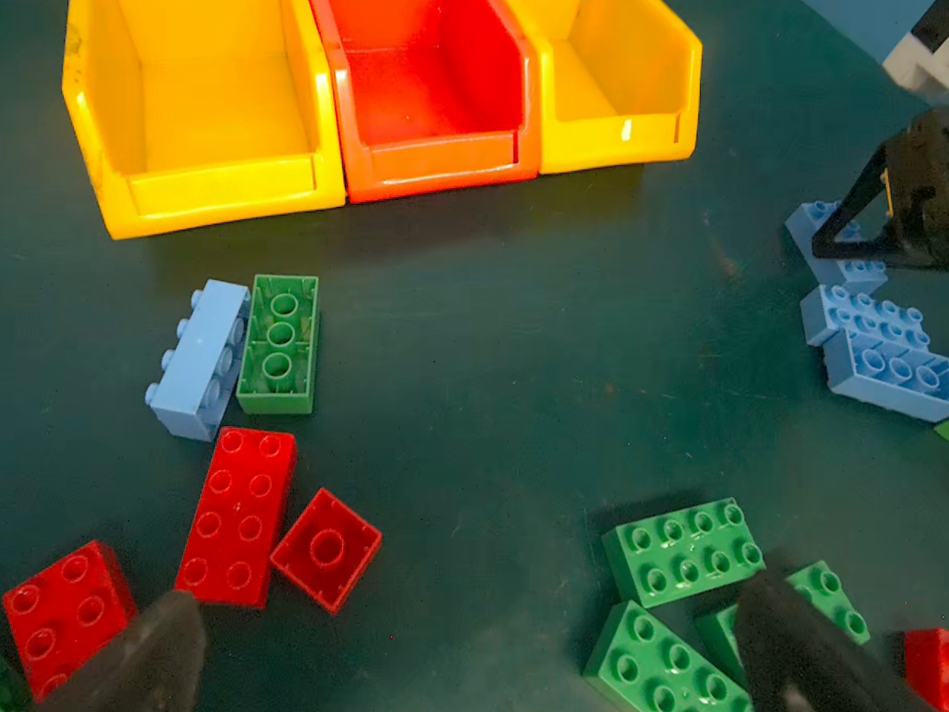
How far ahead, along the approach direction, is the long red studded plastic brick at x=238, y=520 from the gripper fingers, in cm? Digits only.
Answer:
9.0
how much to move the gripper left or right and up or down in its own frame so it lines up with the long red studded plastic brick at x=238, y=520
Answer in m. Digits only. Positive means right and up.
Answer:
-0.086, -0.083
